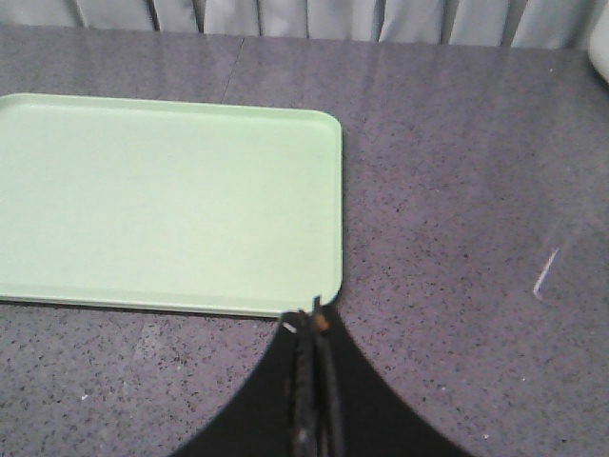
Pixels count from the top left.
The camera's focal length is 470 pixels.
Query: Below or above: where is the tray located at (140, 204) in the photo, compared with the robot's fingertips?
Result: The tray located at (140, 204) appears above the robot's fingertips in the photo.
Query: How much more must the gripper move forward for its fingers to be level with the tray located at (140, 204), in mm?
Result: Approx. 279 millimeters.
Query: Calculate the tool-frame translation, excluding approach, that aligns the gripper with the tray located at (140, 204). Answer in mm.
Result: Move the gripper 142 millimeters left and 59 millimeters down.
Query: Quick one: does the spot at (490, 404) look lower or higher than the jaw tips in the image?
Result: The spot at (490, 404) is lower in the image.
